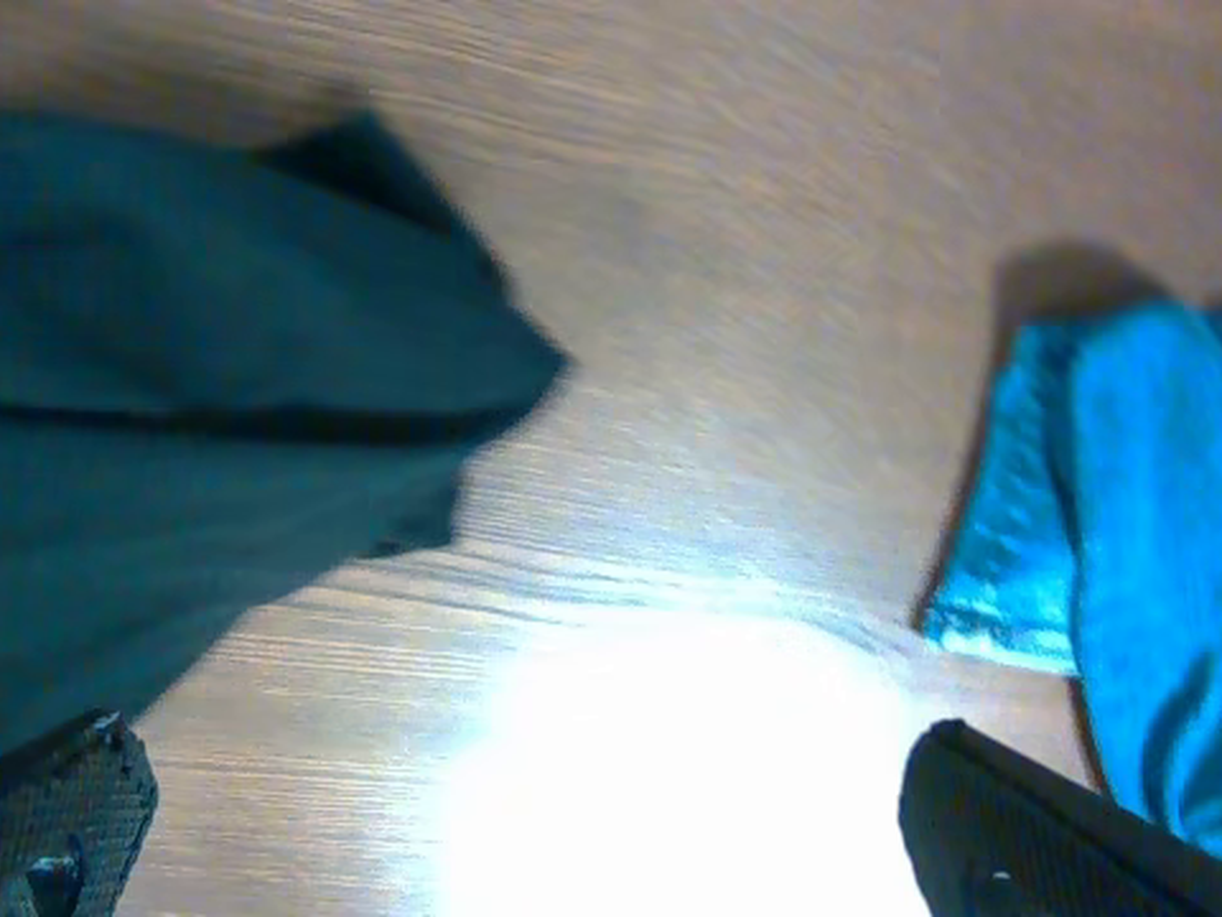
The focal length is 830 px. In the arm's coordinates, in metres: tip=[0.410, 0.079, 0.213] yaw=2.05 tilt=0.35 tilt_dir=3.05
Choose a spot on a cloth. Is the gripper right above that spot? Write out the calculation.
Cloth: pixel (128, 360)
Going straight down, the gripper lands at: (421, 499)
Error right in the image ~ -0.079 m
Error up in the image ~ 0.042 m
Image right, in the arm's axes = (cos(yaw), sin(yaw)) = (cos(2.05), sin(2.05)) = (-0.461, 0.887)
Image up, in the arm's axes = (-sin(yaw), cos(yaw)) = (-0.887, -0.461)
Move = error right * image right + error up * image up = -0.079 * (-0.461, 0.887) + 0.042 * (-0.887, -0.461) = (-0.001, -0.089) m
Goal = tip + move = (0.410, 0.079) + (-0.001, -0.089) = (0.409, -0.010) m
Length of the move = sqrt((-0.001)**2 + (-0.089)**2) = 0.089 m
Lined up (within 0.02 m)? 0.089 >= 0.02, so no
